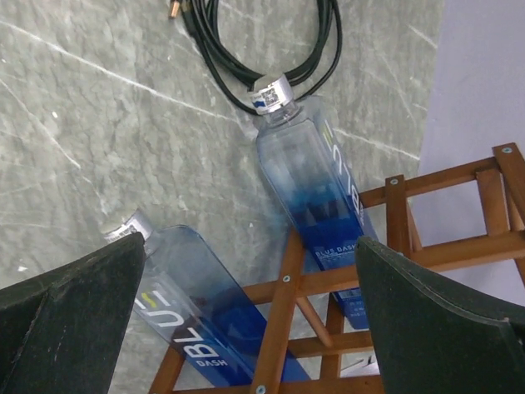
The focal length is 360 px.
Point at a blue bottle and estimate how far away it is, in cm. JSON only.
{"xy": [194, 306], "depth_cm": 27.5}
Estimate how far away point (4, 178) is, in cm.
28.3
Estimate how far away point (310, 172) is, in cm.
30.5
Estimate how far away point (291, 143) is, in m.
0.29
